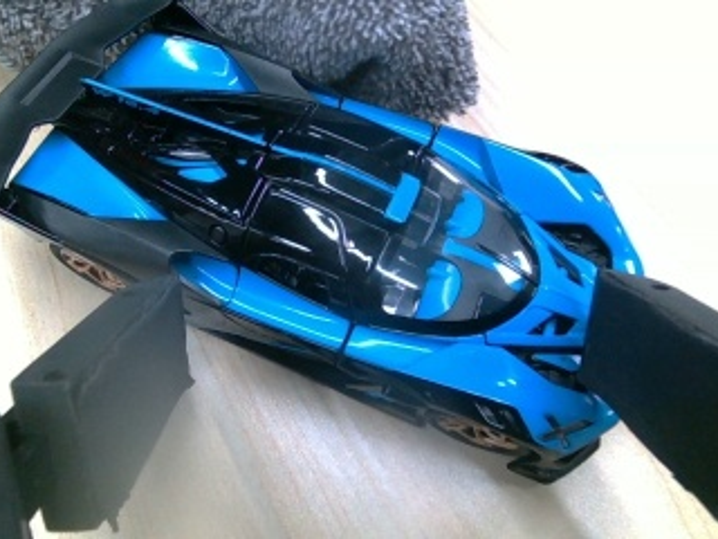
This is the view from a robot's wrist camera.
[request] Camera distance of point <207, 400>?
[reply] around 10.8 centimetres
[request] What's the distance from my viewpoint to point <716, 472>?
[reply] around 6.1 centimetres
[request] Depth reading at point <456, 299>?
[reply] around 9.6 centimetres
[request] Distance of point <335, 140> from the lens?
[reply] around 9.9 centimetres
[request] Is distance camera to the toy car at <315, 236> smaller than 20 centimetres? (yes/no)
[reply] yes
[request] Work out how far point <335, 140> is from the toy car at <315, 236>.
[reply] around 2.1 centimetres
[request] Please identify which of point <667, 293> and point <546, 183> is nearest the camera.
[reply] point <667, 293>
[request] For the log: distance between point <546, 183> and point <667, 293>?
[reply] around 4.2 centimetres
